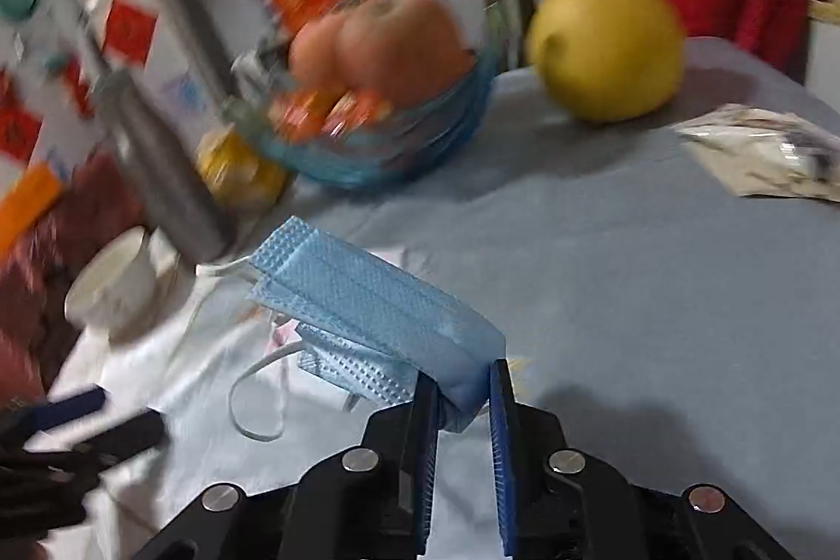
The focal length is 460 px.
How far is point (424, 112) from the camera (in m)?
0.302
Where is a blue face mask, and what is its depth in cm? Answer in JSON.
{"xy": [373, 324], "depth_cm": 11.6}
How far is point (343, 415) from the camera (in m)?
0.187
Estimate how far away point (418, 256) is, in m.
0.277
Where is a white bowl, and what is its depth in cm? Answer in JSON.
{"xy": [114, 287], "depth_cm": 30.5}
